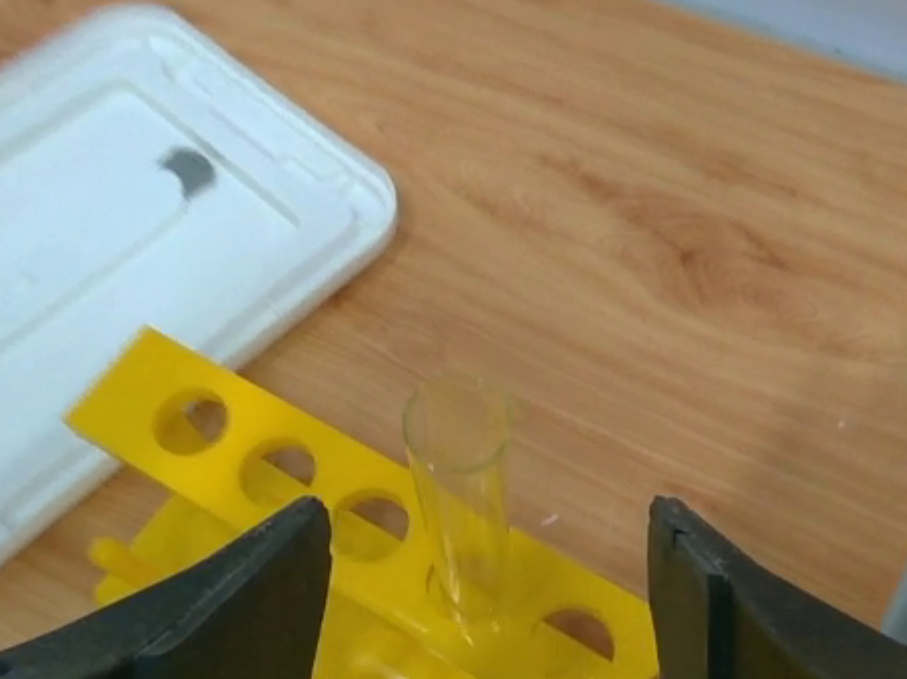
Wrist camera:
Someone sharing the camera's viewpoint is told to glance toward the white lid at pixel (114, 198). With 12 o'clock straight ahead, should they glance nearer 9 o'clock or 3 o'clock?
9 o'clock
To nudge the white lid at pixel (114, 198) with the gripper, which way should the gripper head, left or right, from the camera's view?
left
